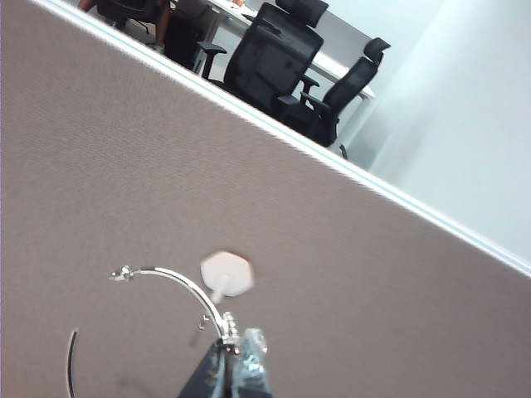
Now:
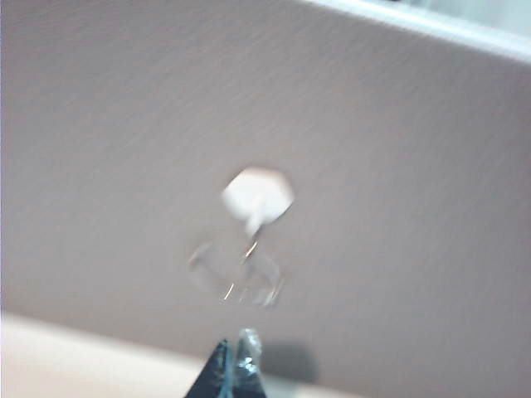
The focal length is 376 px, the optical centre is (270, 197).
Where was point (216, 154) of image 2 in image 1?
[204, 235]
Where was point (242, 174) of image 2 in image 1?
[217, 255]
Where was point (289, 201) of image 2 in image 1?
[249, 283]
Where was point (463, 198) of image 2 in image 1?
[375, 304]
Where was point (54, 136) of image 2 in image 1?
[72, 192]
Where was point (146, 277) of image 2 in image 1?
[92, 328]
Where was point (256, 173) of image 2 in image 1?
[228, 257]
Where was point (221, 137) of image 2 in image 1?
[213, 223]
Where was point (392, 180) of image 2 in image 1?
[329, 281]
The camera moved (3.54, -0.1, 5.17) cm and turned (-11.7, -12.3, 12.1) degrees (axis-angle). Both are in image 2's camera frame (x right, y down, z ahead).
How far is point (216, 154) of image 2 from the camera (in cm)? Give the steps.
In image 1: (204, 235)
Lens distortion: small
Without the rotation = (204, 235) rotated by (11.7, 12.3, -12.1) degrees = (286, 163)
Disparity in x = 286 − 216 = 70 px
Pixels from centre = 286 − 270 = 16 px
Depth = (focal length × move right − pixels from centre × move ahead) ÷ disparity = (376 × 3.54 − 16 × 5.17) ÷ 70 = (1331.04 − 82.72) ÷ 70 = 1248.32 ÷ 70 = 17.8 cm
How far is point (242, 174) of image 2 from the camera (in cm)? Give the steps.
In image 1: (217, 255)
Lens distortion: small
Without the rotation = (217, 255) rotated by (11.7, 12.3, -12.1) degrees = (303, 179)
Disparity in x = 303 − 242 = 61 px
Pixels from centre = 303 − 270 = 33 px
Depth = (focal length × move right − pixels from centre × move ahead) ÷ disparity = (376 × 3.54 − 33 × 5.17) ÷ 61 = (1331.04 − 170.61) ÷ 61 = 1160.43 ÷ 61 = 19.0 cm
